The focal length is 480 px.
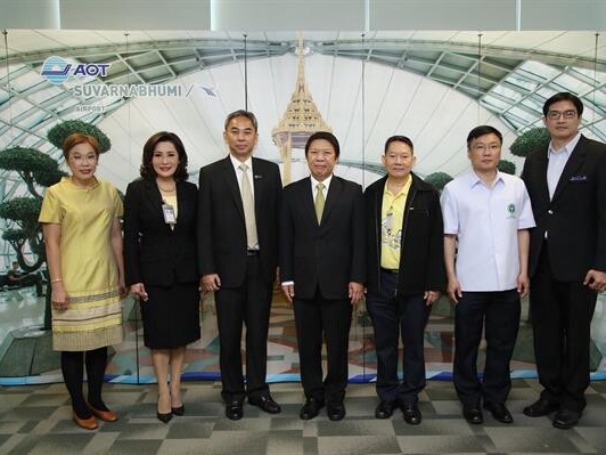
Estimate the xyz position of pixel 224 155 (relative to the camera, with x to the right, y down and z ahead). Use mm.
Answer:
(-543, -501, 3392)

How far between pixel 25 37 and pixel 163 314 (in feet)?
7.00

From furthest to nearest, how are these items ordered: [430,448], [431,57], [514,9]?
[514,9]
[431,57]
[430,448]

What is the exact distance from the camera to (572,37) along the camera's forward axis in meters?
3.30

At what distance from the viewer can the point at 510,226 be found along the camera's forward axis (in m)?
2.67

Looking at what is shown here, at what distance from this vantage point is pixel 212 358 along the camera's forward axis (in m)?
3.55

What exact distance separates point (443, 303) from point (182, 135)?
2.23m

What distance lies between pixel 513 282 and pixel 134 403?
2475mm

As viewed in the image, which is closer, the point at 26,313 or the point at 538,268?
the point at 538,268

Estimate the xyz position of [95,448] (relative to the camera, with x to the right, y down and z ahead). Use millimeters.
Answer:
(-1099, 1170, 2592)

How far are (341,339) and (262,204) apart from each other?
90cm

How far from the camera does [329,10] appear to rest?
4.00 m

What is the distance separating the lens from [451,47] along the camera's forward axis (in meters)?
3.32

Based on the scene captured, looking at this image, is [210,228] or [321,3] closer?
[210,228]

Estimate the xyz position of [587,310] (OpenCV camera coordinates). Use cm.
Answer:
(160, 47, 268)

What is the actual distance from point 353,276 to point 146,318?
1.21 m

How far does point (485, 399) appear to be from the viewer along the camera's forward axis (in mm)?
2887

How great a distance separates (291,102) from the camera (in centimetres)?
334

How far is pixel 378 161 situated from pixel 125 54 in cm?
188

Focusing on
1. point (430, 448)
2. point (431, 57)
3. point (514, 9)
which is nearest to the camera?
point (430, 448)

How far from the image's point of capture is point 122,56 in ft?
10.9

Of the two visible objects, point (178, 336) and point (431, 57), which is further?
point (431, 57)

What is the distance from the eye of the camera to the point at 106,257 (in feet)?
9.19
